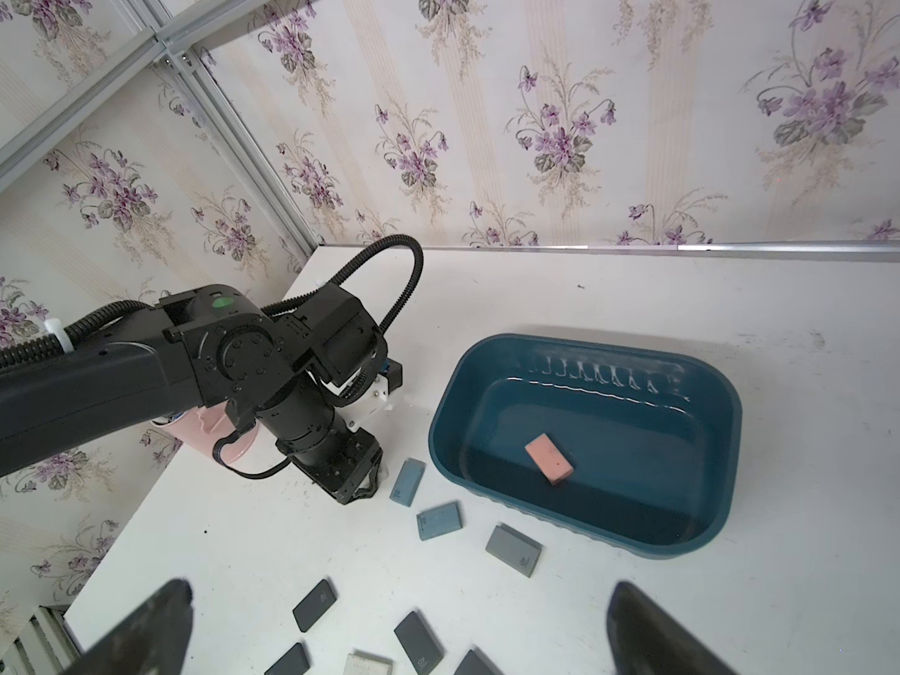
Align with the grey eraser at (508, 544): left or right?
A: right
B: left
A
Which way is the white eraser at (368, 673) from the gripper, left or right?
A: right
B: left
B
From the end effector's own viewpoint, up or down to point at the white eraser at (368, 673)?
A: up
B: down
B
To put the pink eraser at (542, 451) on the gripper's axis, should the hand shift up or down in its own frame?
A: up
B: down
B
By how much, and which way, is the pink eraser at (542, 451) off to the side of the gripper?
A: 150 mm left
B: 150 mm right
B
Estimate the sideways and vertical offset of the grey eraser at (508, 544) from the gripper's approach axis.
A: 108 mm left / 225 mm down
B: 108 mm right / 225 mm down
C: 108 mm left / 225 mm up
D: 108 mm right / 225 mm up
B
